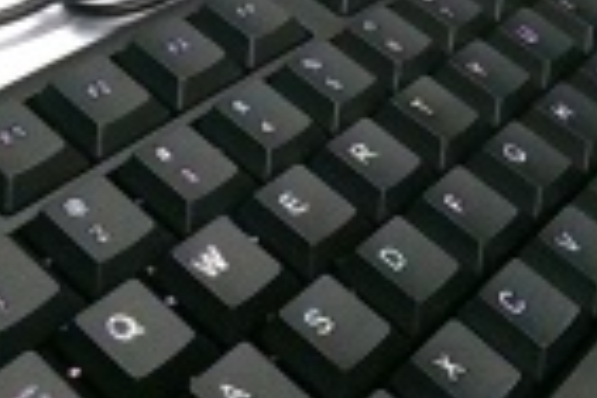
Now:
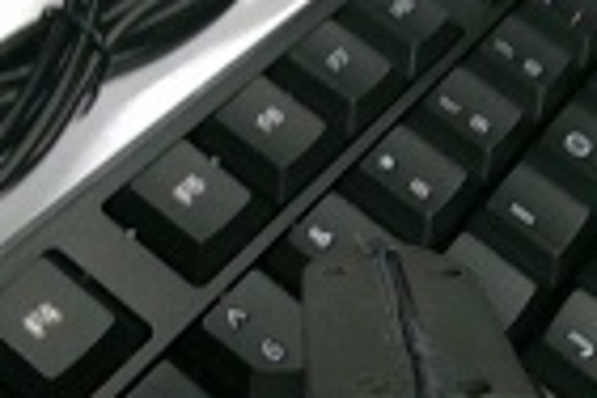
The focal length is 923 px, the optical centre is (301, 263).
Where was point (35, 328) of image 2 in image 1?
[242, 14]
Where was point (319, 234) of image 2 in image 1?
out of view
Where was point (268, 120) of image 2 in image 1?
out of view
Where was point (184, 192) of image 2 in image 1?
out of view
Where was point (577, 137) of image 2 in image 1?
out of view
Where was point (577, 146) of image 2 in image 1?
out of view
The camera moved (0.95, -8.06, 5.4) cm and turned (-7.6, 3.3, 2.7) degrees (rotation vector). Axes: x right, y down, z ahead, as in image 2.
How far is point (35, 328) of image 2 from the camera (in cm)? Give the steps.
In image 1: (242, 14)
Lens distortion: small
With the camera's turn undone = (242, 14) rotated by (7.6, -3.3, -2.7) degrees = (169, -120)
Parallax in y = -120 − 328 = -448 px
Pixels from centre = -120 − 263 = -383 px
Depth = (focal length × move down − pixels from centre × move ahead) ÷ parallax = (923 × (-8.06) − (-383) × 5.4) ÷ (-448) = (-7439.38 − (-2068.2)) ÷ (-448) = -5371.18 ÷ (-448) = 12.0 cm
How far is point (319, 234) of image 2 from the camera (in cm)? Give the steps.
In image 1: out of view, so can't triangulate
Depth by eye ≈ 13.7 cm
